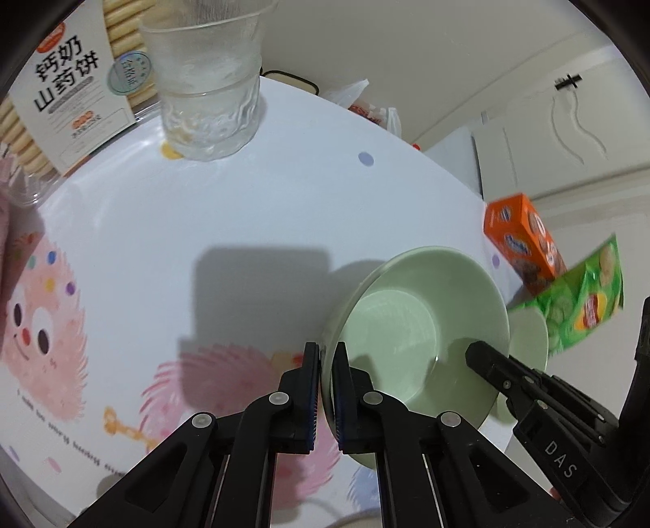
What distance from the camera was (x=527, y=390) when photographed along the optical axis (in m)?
0.083

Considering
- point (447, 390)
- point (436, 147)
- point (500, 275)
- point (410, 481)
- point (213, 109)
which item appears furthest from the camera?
point (436, 147)

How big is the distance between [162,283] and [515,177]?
158.2cm

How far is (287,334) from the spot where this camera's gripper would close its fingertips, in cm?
4.7

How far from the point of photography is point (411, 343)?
157 millimetres

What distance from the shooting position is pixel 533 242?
7.85 inches

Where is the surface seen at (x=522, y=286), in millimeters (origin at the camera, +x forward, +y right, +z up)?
(267, 269, -1)

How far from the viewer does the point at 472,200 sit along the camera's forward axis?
0.241 metres

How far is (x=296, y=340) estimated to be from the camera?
0.171 metres

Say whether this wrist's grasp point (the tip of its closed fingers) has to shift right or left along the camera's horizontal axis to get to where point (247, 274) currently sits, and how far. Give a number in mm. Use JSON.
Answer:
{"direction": "left", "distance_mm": 53}

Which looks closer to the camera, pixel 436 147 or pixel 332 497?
pixel 332 497

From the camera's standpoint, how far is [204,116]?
11.8cm

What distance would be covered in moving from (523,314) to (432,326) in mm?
129

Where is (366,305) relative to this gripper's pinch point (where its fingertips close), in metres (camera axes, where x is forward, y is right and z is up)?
(0.016, 0.024, 0.023)

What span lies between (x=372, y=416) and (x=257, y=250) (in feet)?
0.429

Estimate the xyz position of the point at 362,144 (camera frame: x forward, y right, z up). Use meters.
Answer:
(0.198, 0.033, 0.128)

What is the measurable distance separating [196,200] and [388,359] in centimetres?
17.0

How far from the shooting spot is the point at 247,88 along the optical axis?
115 mm

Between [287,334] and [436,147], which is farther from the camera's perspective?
[436,147]

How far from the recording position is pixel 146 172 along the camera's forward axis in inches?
5.48

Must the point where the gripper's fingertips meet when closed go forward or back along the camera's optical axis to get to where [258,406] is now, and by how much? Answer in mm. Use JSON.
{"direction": "back", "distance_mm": 59}

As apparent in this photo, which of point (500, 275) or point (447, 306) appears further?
point (500, 275)

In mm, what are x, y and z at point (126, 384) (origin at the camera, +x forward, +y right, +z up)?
(128, -144, -71)

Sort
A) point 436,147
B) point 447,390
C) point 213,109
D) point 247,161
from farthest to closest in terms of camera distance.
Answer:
point 436,147, point 247,161, point 447,390, point 213,109

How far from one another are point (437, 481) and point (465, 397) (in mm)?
95

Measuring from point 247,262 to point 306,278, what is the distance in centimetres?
4.3

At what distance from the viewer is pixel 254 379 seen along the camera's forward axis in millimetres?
160
